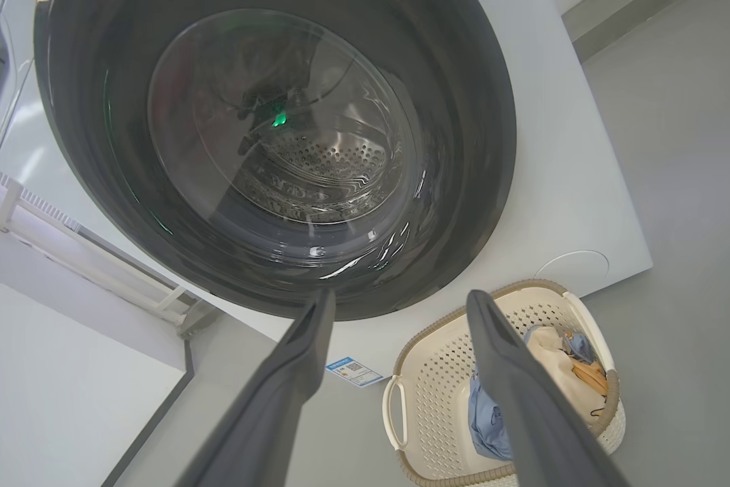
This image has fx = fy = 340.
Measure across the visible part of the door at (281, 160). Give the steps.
Actual size ≈ 45.7 cm
Endpoints: (66, 160), (514, 160)
Size in pixels = 514 − 66 = 448 px
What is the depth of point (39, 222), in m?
1.302
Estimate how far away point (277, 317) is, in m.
0.498
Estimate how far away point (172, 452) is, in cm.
109.2
